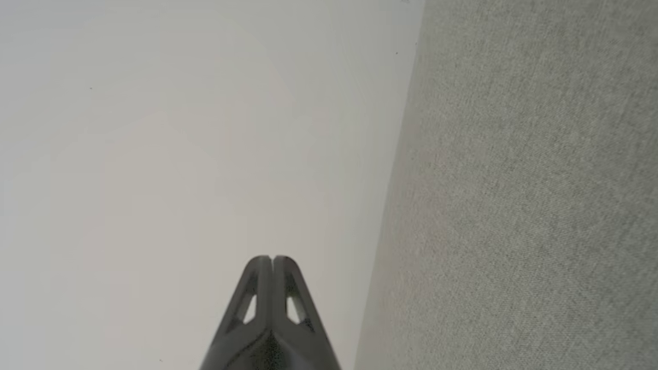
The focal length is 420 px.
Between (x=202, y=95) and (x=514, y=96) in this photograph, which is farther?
(x=202, y=95)

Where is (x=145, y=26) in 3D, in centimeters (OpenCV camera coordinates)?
(-23.3, -20.2, 51.2)

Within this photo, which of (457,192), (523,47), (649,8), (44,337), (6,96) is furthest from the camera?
(44,337)

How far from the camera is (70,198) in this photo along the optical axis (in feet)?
1.897

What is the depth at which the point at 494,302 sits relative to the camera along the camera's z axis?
0.750 ft

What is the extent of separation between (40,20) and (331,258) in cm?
53.7

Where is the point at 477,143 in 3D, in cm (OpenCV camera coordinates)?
(8.1, -2.3, 25.0)

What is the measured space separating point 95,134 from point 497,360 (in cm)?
54.8

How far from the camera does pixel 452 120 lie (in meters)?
0.279

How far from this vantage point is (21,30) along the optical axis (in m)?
0.480

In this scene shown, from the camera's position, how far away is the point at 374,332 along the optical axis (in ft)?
1.366

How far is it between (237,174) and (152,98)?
6.29 inches

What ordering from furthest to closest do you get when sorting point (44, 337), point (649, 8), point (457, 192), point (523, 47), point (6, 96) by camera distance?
point (44, 337)
point (6, 96)
point (457, 192)
point (523, 47)
point (649, 8)

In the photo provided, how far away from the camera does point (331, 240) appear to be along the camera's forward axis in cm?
68.7

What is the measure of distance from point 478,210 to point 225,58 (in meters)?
0.416

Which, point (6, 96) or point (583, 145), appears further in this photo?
point (6, 96)

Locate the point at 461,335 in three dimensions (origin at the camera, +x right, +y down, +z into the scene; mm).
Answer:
(76, 89, 259)

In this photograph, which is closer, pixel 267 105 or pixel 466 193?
pixel 466 193

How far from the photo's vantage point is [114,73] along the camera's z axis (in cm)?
52.5

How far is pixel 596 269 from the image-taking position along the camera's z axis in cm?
17.0

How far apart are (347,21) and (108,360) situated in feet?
2.258

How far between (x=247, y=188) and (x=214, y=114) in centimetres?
12.1

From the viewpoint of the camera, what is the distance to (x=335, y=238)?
2.254 feet
